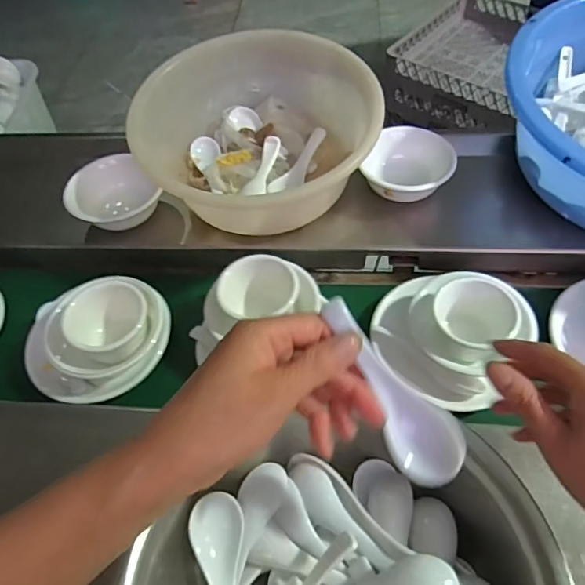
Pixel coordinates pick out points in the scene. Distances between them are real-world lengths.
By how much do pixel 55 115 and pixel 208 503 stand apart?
2.458 meters

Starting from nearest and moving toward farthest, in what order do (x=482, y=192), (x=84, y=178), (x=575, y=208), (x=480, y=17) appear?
(x=575, y=208) < (x=84, y=178) < (x=482, y=192) < (x=480, y=17)

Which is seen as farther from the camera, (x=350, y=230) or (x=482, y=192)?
(x=482, y=192)

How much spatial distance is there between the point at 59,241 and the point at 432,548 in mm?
503

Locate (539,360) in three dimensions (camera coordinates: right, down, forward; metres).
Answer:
(0.159, 0.044, 0.315)

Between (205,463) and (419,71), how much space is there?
144.7cm

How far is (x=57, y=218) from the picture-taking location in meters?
0.585

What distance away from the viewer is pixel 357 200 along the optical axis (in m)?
0.592

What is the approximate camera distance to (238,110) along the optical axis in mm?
625

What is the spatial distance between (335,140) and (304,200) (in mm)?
139

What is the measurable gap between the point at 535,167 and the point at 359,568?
17.33 inches

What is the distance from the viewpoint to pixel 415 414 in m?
0.278

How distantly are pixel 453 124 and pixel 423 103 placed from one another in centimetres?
11.9

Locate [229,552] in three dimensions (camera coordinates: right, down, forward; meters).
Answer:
(-0.043, 0.176, 0.330)

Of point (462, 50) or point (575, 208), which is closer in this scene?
point (575, 208)

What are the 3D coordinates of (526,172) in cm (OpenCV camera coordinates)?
(26.4, -13.6, 55.1)

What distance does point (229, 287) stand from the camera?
1.572ft

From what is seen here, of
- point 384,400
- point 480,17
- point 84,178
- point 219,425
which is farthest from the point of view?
point 480,17

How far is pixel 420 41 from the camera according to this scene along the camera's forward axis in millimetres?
1549

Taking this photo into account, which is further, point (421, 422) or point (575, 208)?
point (575, 208)

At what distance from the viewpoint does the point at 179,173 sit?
0.600m

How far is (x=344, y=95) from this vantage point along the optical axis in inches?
23.13

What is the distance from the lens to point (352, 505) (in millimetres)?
350
